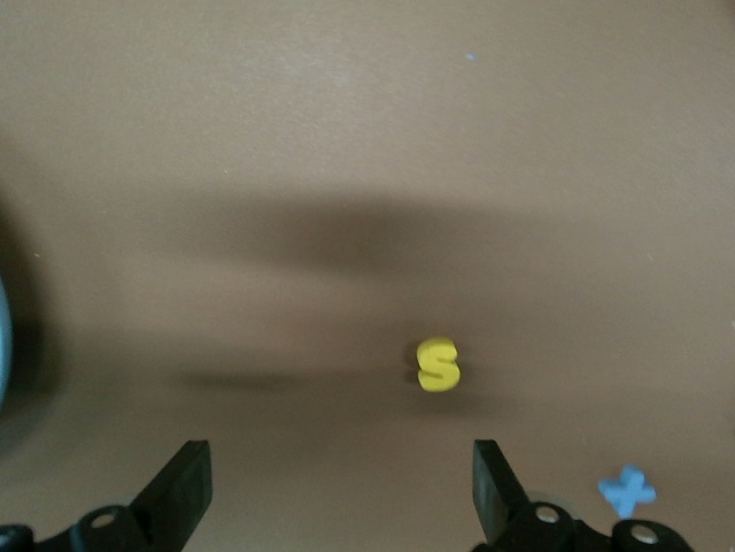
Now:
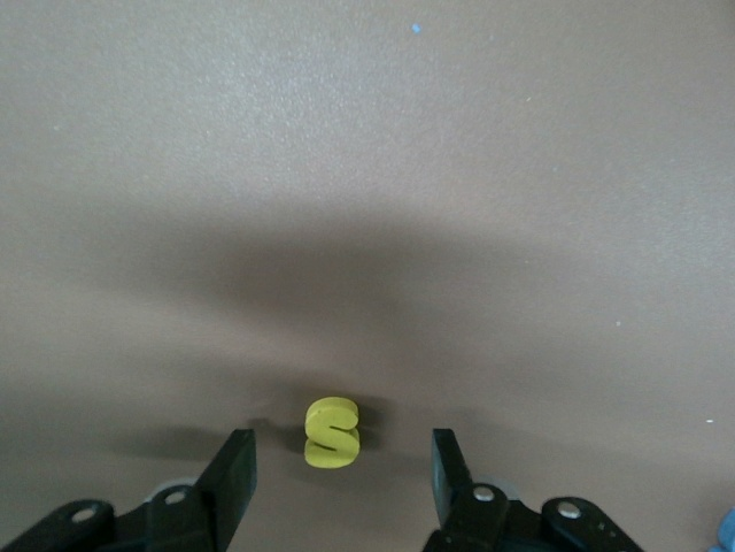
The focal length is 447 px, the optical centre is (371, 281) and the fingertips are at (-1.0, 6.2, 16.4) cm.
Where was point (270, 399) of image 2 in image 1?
[388, 342]
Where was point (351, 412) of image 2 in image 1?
[451, 347]
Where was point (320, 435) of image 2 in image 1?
[429, 366]
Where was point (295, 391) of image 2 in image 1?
[406, 334]
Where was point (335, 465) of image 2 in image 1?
[444, 388]
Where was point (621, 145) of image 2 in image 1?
[640, 118]
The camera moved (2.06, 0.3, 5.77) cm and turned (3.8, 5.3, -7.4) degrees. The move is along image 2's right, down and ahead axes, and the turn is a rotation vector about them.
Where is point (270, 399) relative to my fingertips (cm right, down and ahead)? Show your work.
Same point in image 1: (388, 342)
Lens distortion: small
Without the rotation = (388, 342) rotated by (-3.8, -5.3, 7.4) degrees = (337, 372)
Parallax in x = 337 - 270 = 67 px
Pixels from centre = 337 - 371 = -34 px
Depth = (focal length · move right - pixels from centre · move ahead) / parallax = (447 · 2.06 - (-34) · 5.77) / 67 = (920.82 - (-196.18)) / 67 = 1117 / 67 = 16.7 cm
Right of the camera = (x - centre x) · depth / focal length = (270 - 371) · 16.7 / 447 = -3.8 cm
Down from the camera = (y - centre y) · depth / focal length = (399 - 281) · 16.7 / 447 = 4.4 cm
From the fingertips = (right, down, depth) - fingertips = (-3.8, 4.4, 16.7) - (-1.0, 6.2, 16.4) = (-2.8, -1.8, 0.3) cm
Is that point where the fingertips would close? maybe
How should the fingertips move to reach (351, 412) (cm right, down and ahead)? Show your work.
Same point in image 1: (451, 347)
Lens distortion: small
Without the rotation = (451, 347) rotated by (-3.8, -5.3, 7.4) degrees = (399, 384)
Parallax in x = 399 - 351 = 48 px
Pixels from centre = 399 - 371 = 28 px
Depth = (focal length · move right - pixels from centre · move ahead) / parallax = (447 · 2.06 - 28 · 5.77) / 48 = (920.82 - 161.56) / 48 = 759.26 / 48 = 15.8 cm
Right of the camera = (x - centre x) · depth / focal length = (351 - 371) · 15.8 / 447 = -0.7 cm
Down from the camera = (y - centre y) · depth / focal length = (412 - 281) · 15.8 / 447 = 4.6 cm
From the fingertips = (right, down, depth) - fingertips = (-0.7, 4.6, 15.8) - (-1.0, 6.2, 16.4) = (0.3, -1.6, -0.6) cm
Is that point where the fingertips would close? maybe
